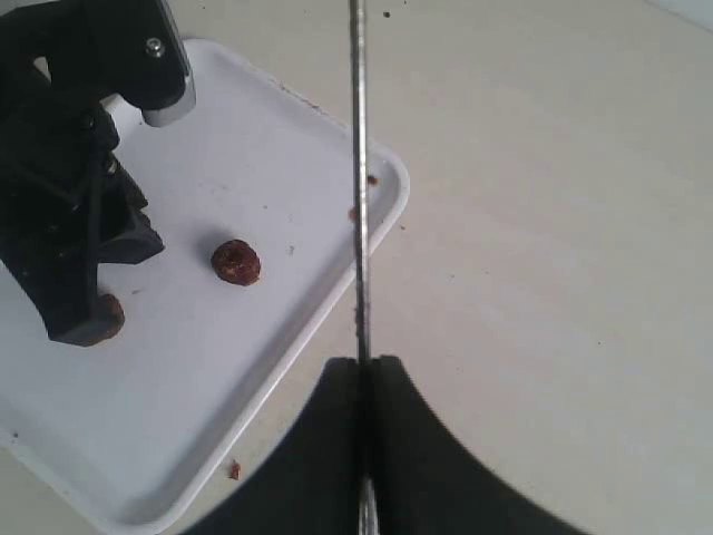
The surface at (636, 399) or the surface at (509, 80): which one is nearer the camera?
The surface at (636, 399), I think.

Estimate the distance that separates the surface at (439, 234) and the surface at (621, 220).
Roughly 111 mm.

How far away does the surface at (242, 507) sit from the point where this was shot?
66 mm.

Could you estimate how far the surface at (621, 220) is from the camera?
338 mm from the camera.

